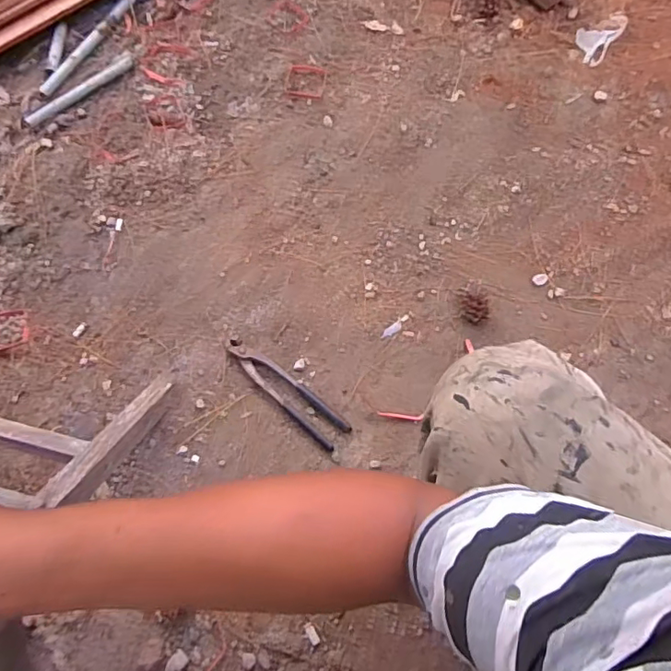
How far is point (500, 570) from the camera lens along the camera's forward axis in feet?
0.836

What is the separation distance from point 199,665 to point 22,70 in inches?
41.97

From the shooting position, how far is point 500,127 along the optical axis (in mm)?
958

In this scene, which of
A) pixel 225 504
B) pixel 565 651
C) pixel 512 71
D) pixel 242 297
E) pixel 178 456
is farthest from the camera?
pixel 512 71

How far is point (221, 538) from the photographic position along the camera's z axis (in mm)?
299

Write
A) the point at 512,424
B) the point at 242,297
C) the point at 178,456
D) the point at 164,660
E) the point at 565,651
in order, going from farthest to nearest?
the point at 242,297 > the point at 178,456 > the point at 164,660 > the point at 512,424 > the point at 565,651

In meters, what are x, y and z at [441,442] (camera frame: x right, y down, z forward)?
(0.075, 0.077, 0.395)

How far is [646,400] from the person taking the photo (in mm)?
782

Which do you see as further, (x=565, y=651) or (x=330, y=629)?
(x=330, y=629)

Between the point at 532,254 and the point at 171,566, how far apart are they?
2.461ft

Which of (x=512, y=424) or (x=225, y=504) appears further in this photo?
(x=512, y=424)

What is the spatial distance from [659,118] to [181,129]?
0.840 metres

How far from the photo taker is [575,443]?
1.206ft

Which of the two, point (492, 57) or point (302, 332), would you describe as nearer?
point (302, 332)

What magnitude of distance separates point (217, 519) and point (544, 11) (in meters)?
1.154

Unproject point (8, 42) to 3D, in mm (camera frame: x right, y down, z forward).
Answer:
(-621, -556, 1050)

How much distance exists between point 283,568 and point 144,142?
2.898ft

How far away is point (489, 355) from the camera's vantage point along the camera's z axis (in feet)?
1.355

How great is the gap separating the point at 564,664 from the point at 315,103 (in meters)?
0.969

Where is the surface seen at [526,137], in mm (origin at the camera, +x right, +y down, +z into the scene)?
(329, -340, 951)

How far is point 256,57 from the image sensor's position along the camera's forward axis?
3.445 ft

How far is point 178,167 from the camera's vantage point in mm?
971

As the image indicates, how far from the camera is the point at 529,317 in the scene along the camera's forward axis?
835 millimetres
